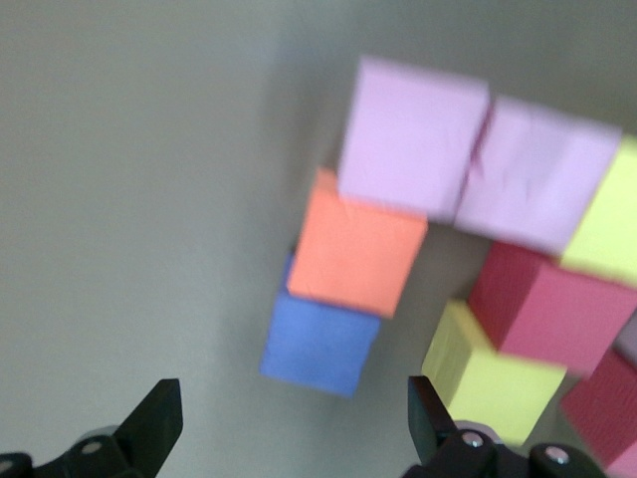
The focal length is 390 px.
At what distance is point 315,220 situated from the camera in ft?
0.653

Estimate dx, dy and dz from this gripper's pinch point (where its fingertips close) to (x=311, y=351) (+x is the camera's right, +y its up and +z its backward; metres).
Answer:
(0.005, -0.008, -0.073)

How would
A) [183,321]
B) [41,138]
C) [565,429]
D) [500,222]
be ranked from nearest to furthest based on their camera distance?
[500,222] → [41,138] → [183,321] → [565,429]

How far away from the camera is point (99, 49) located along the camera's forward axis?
22.9cm

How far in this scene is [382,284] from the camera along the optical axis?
0.691ft

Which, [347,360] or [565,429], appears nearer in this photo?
[347,360]

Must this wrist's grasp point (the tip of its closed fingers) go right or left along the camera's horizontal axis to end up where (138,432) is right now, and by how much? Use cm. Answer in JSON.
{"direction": "left", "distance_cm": 4.4}

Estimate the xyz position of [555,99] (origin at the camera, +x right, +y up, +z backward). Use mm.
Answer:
(141, 85, -228)

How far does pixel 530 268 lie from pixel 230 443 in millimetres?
294

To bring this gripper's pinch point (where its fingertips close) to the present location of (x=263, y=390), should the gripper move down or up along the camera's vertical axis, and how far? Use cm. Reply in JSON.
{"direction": "down", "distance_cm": 6.6}

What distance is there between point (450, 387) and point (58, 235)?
0.291 m

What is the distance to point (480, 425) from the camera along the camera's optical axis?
8.54 inches

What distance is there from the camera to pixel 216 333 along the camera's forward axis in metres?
0.302

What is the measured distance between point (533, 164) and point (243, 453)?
33.6 centimetres

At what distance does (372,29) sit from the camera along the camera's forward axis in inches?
8.62

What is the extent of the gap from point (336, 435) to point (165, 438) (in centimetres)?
23.7

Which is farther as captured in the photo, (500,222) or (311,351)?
(311,351)

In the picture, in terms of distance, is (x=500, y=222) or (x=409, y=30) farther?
(x=409, y=30)

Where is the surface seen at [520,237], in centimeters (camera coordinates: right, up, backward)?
(10.2, 0.2, -19.6)

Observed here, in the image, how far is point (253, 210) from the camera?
0.263m

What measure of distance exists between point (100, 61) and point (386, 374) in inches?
11.71

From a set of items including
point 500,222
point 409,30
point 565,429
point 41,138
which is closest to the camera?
point 500,222

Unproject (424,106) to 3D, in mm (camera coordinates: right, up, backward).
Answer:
(46, 60, -171)

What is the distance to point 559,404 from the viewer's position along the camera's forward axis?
0.312 m

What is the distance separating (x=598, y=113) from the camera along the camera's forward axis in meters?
0.230

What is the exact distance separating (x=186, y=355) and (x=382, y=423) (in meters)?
0.175

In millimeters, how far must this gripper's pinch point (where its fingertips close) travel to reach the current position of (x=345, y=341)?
73
